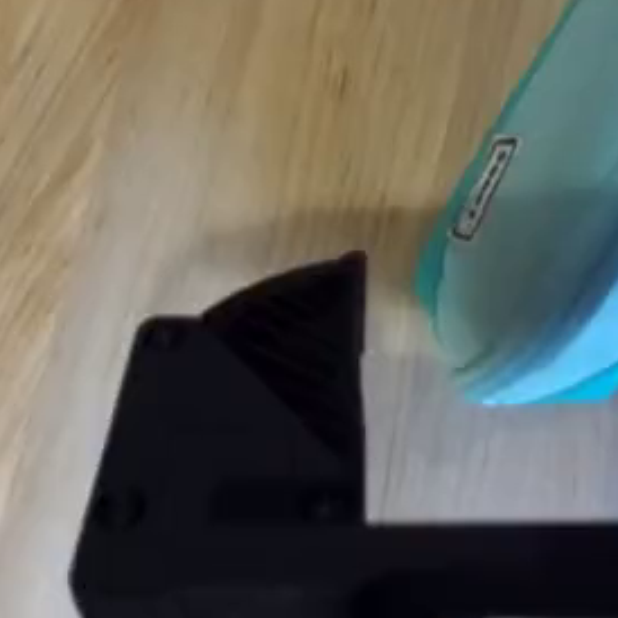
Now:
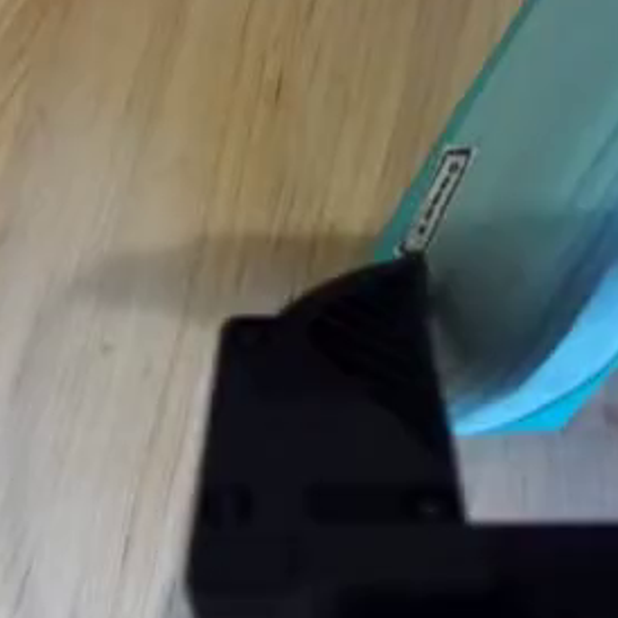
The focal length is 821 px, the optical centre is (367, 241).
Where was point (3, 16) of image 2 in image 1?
[96, 23]
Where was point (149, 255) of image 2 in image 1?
[228, 238]
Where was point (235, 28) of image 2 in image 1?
[303, 27]
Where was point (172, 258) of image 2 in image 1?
[248, 240]
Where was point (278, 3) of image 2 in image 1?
[342, 2]
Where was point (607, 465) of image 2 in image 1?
out of view
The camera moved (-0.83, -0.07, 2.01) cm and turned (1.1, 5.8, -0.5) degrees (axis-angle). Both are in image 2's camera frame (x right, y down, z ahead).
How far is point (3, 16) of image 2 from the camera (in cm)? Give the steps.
In image 1: (96, 23)
Lens distortion: small
Corrected for the turn = (96, 23) rotated by (-1.1, -5.8, 0.5) degrees = (4, 29)
Shift in y = 29 - 16 = 13 px
Pixels from centre = 29 - 241 = -212 px
Depth = (focal length * move down - pixels from centre * move ahead) / shift = (821 * (-0.07) - (-212) * 2.01) / 13 = (-57.47 - (-426.12)) / 13 = 368.65 / 13 = 28.4 cm
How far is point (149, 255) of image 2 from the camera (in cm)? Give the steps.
In image 1: (228, 238)
Lens distortion: small
Corrected for the turn = (228, 238) rotated by (-1.1, -5.8, 0.5) degrees = (141, 252)
Shift in x = 141 - 149 = -8 px, too small to triangulate
Depth: about 27.3 cm
